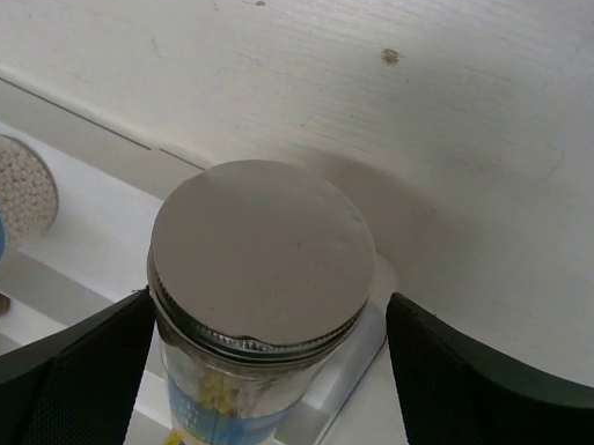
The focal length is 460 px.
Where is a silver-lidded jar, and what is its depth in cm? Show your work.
Position in the image: (261, 262)
Endpoints: (153, 235), (322, 362)
Size in pixels = √((322 - 153)² + (362 - 235)²) = 211 px
Real size ≈ 5.2 cm
Depth = focal length · real size / size in pixels = 460 · 5.2 / 211 = 11.3 cm
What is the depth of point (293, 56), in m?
0.181
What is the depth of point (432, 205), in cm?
19.1
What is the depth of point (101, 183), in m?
0.235
